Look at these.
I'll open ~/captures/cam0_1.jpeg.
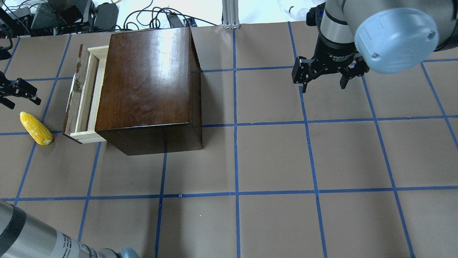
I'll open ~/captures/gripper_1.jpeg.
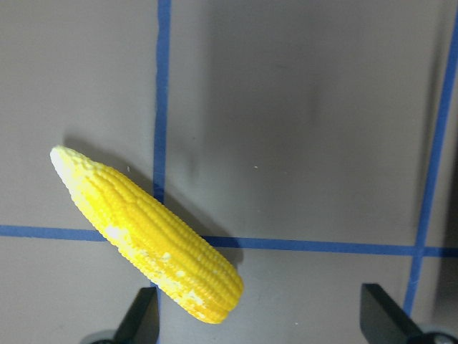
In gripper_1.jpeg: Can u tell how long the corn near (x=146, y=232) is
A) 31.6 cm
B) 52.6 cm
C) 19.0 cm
C
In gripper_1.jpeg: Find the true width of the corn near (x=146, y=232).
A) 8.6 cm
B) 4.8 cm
B
